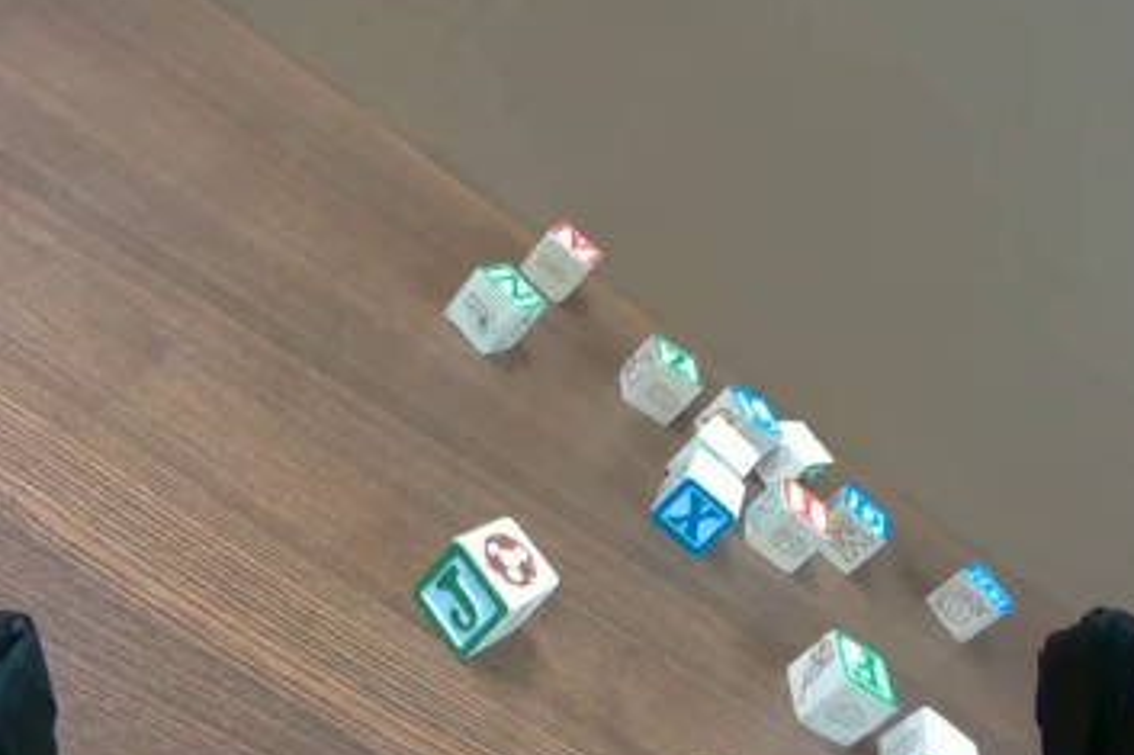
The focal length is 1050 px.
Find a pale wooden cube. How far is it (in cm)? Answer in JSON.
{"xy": [843, 695], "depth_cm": 42.1}
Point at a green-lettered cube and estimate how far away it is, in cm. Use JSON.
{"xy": [493, 310], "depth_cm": 48.7}
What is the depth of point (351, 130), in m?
0.585
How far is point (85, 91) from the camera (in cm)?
44.8
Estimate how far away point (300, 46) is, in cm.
61.0
